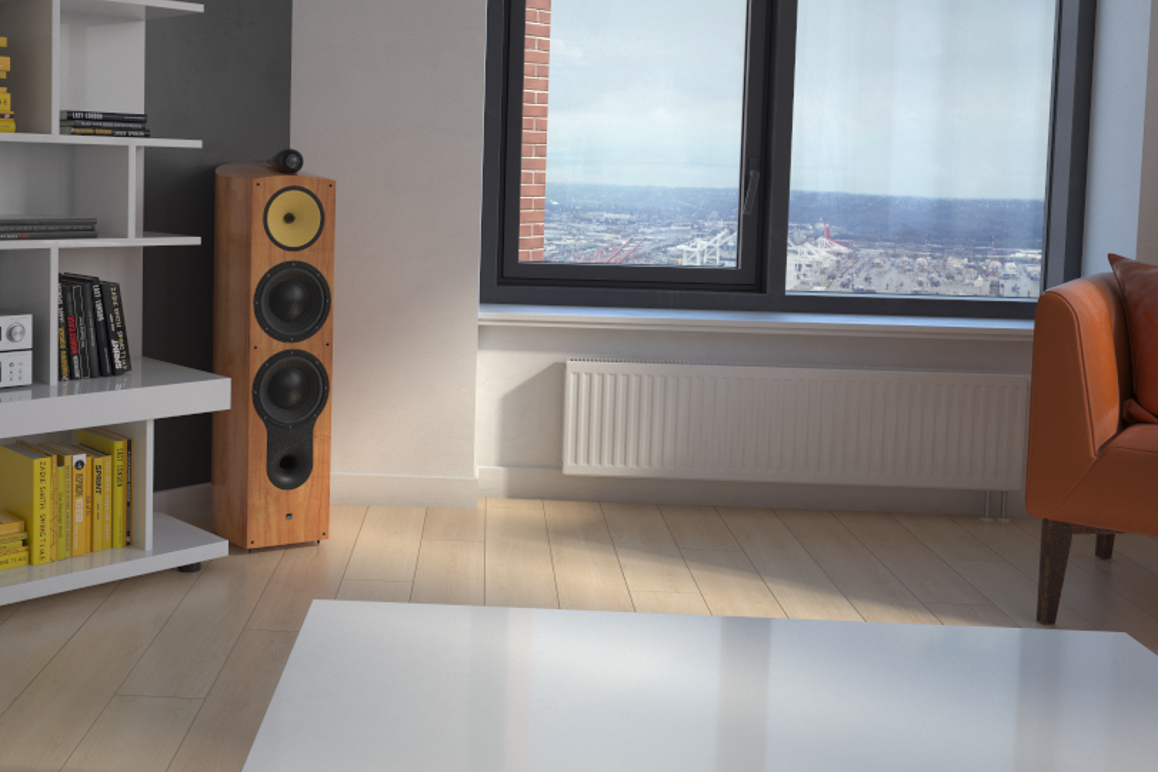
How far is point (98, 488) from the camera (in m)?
3.189
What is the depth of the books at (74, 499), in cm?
314.5
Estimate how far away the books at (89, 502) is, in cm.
316.7
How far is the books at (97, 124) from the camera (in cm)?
320.7
